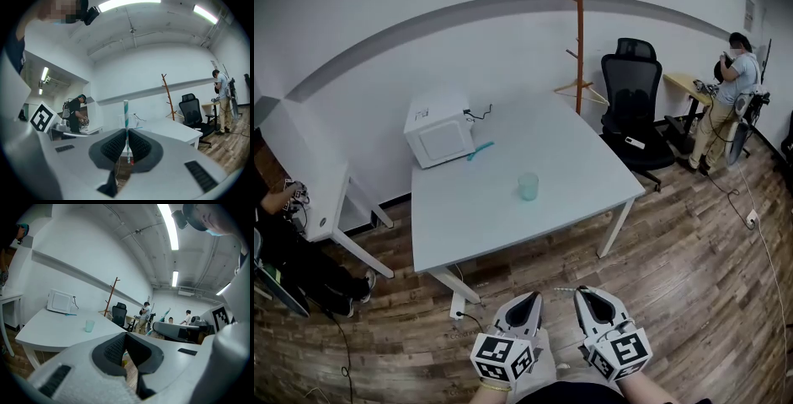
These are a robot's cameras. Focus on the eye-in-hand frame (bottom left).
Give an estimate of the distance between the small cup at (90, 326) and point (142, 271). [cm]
309.0 centimetres

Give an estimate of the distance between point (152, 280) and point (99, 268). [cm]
334.4 centimetres

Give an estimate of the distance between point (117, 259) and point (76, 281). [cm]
124.0 centimetres

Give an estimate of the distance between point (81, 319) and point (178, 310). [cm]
495.6 centimetres

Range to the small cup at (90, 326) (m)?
0.443 metres

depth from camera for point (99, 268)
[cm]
113.3 centimetres

